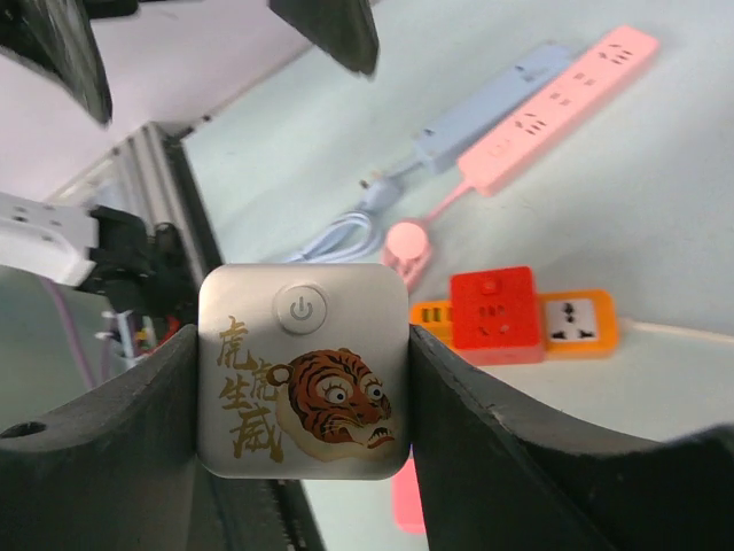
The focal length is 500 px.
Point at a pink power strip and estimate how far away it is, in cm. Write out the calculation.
Position in the image: (547, 117)
Endpoints: (496, 127), (530, 163)
Size in the image = sqrt((530 - 496)^2 + (163 - 127)^2) = 50 px
Real size ≈ 4.8 cm
Distance from the camera = focal length * real size / size in the image = 500 * 4.8 / 50 = 48.0 cm
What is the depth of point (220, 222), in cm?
62.8
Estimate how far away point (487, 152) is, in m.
0.470
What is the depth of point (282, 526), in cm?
45.1
